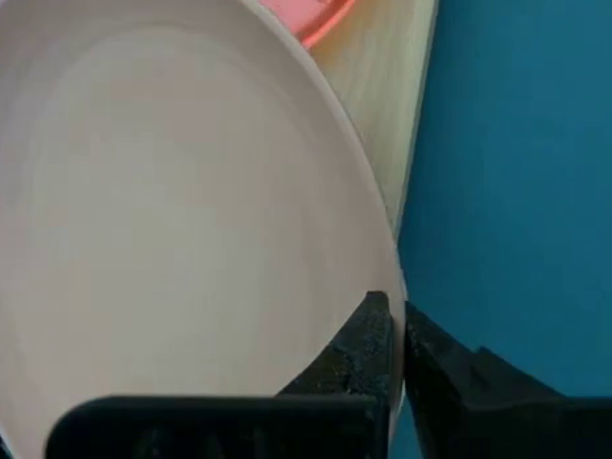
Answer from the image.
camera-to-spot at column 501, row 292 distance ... 21.9 cm
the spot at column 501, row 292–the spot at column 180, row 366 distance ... 16.2 cm
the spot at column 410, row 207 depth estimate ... 23.7 cm
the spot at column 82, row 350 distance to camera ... 17.5 cm
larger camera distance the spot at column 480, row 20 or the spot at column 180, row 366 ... the spot at column 480, row 20
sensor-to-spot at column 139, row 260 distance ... 16.3 cm
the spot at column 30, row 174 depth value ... 17.1 cm
